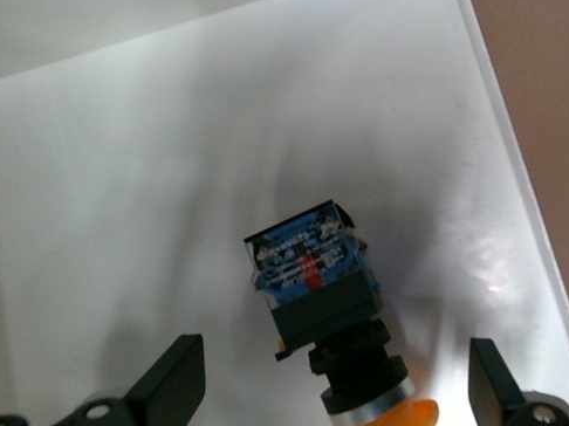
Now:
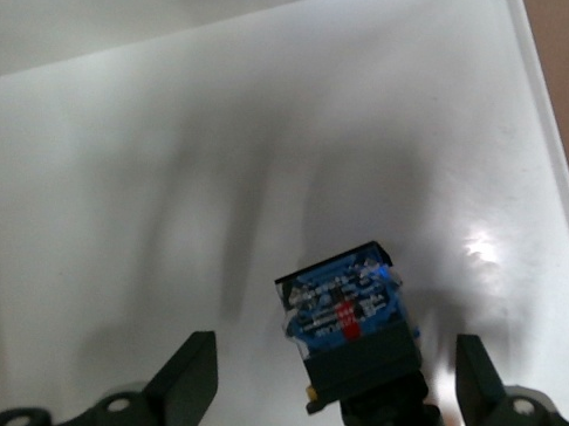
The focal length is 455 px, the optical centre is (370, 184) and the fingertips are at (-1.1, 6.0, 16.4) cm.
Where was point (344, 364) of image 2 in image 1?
[307, 312]
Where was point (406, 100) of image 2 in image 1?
[367, 80]
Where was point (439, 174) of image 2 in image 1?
[398, 147]
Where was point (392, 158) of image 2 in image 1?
[356, 134]
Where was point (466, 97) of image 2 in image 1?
[420, 75]
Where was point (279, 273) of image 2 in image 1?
[248, 234]
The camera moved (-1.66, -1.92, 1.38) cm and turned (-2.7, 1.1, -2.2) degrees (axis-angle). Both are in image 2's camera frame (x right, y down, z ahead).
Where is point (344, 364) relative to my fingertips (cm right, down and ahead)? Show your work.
Match in image 1: (307, 312)
Lens distortion: small
Corrected for the turn = (307, 312) rotated by (2.7, -1.1, 2.2) degrees = (294, 287)
Parallax in y = 287 - 364 = -77 px
Pixels from centre = 287 - 184 = 103 px
Depth = (focal length × move down - pixels from centre × move ahead) / parallax = (455 × (-1.92) - 103 × 1.38) / (-77) = (-873.6 - 142.14) / (-77) = -1015.74 / (-77) = 13.2 cm
Right of the camera = (x - centre x) × depth / focal length = (344 - 370) × 13.2 / 455 = -0.8 cm
Down from the camera = (y - centre y) × depth / focal length = (364 - 184) × 13.2 / 455 = 5.2 cm
From the fingertips = (right, down, depth) - fingertips = (-0.8, 5.2, 13.2) - (-1.1, 6.0, 16.4) = (0.3, -0.8, -3.2) cm
Between the fingers? maybe
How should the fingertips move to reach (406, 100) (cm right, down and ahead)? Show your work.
Match in image 1: (367, 80)
Lens distortion: small
Corrected for the turn = (367, 80) rotated by (2.7, -1.1, 2.2) degrees = (363, 57)
Parallax in x = 363 - 406 = -43 px
Pixels from centre = 363 - 370 = -7 px
Depth = (focal length × move right - pixels from centre × move ahead) / parallax = (455 × (-1.66) - (-7) × 1.38) / (-43) = (-755.3 - (-9.66)) / (-43) = -745.64 / (-43) = 17.3 cm
Right of the camera = (x - centre x) × depth / focal length = (406 - 370) × 17.3 / 455 = 1.4 cm
Down from the camera = (y - centre y) × depth / focal length = (100 - 184) × 17.3 / 455 = -3.2 cm
From the fingertips = (right, down, depth) - fingertips = (1.4, -3.2, 17.3) - (-1.1, 6.0, 16.4) = (2.5, -9.2, 0.9) cm
Between the fingers? no
